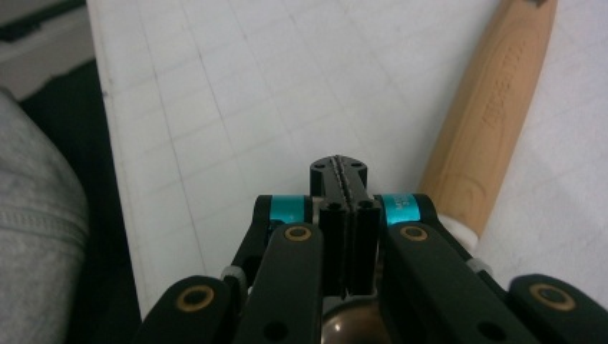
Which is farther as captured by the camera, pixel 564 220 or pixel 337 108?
pixel 337 108

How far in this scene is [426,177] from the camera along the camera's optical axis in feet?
0.35

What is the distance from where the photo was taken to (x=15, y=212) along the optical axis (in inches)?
7.06

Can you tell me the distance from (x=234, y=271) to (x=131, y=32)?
6.20 inches

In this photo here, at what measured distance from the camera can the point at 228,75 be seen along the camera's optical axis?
0.14 m

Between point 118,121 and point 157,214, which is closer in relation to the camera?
point 157,214

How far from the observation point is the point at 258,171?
12.4 cm

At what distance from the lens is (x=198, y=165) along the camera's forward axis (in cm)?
12.9

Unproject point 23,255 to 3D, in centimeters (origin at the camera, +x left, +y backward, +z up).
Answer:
(16.1, -17.8, -4.8)

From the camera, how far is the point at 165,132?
5.42 inches

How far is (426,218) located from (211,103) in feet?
0.34

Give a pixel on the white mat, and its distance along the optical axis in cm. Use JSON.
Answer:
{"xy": [237, 92], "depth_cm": 13.9}

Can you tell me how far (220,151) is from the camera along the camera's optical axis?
0.426ft

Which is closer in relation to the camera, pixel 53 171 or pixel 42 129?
pixel 53 171

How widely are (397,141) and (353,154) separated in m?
0.02

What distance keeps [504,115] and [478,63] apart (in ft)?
0.08

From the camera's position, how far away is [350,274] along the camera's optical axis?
0.252ft

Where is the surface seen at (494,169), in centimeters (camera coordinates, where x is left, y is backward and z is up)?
(-6.3, -10.3, 0.1)
